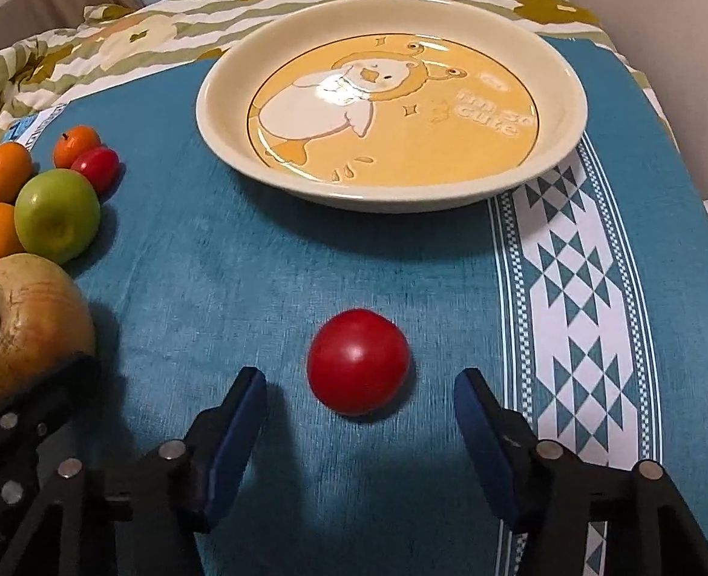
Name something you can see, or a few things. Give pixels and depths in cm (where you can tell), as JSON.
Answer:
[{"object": "red tomato", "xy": [358, 361], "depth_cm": 10.7}, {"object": "duck plate", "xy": [224, 135]}]

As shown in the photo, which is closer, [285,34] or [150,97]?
[285,34]

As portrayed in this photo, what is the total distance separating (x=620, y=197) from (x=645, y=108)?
0.324 feet

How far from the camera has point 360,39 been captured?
8.57 inches

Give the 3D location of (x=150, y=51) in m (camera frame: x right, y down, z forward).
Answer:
(-0.509, -0.583, 0.680)

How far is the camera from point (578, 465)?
68 mm

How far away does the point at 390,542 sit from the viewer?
0.331 ft

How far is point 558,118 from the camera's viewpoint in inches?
5.65

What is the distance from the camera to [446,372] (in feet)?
0.410

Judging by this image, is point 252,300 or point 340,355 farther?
point 252,300

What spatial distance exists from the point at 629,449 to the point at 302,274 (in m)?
0.148

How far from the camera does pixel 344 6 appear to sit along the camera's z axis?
203 millimetres

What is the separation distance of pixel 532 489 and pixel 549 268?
3.82 inches

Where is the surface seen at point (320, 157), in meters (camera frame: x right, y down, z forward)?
(-0.016, -0.062, 0.169)

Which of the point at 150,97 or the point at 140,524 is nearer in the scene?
the point at 140,524

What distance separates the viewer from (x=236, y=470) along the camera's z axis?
83 mm

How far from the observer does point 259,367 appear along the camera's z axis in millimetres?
132

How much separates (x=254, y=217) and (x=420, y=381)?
10.2 cm
